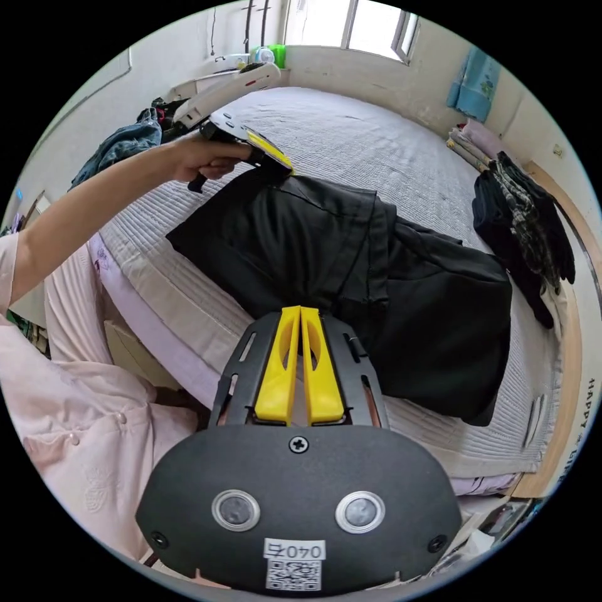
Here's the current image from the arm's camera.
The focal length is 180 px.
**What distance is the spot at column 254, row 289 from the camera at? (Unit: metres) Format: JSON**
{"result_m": 0.213}

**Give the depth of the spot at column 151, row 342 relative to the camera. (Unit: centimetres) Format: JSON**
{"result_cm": 20.8}

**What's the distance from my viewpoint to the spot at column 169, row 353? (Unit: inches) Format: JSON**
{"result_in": 8.1}

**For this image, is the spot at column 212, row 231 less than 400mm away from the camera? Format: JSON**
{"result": true}

